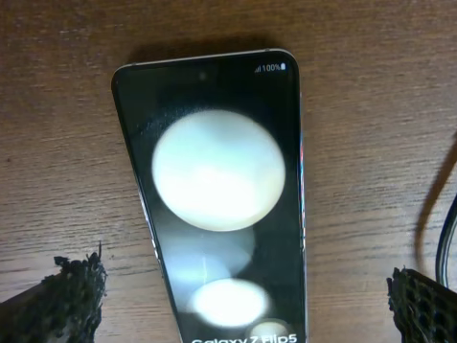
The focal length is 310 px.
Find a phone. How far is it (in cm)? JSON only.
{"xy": [209, 106], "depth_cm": 11.9}
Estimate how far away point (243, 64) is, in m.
0.11
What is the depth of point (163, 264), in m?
0.15
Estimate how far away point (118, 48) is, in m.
0.12
